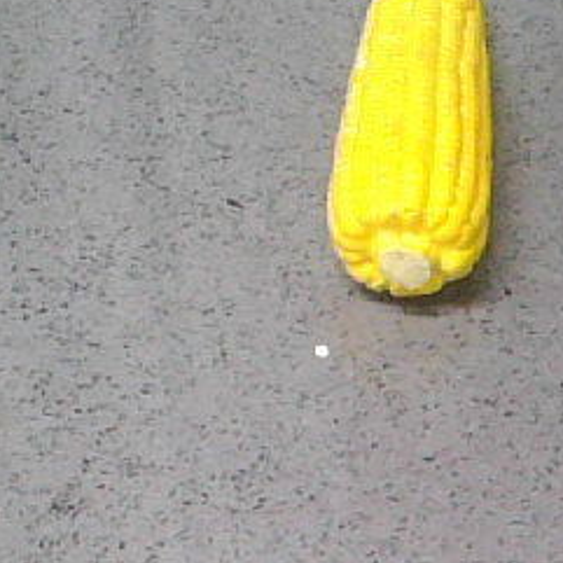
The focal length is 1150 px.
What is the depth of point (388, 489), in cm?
33.1
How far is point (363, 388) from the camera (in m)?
0.353
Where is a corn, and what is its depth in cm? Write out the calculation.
Position in the image: (414, 153)
Edge pixels: (345, 114), (490, 121)
Size in pixels = √((490 - 345)² + (121 - 114)²) = 145 px
Real size ≈ 4.8 cm
Depth = focal length × real size / size in pixels = 1150 × 4.8 / 145 = 38.1 cm
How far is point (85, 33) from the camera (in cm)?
45.7
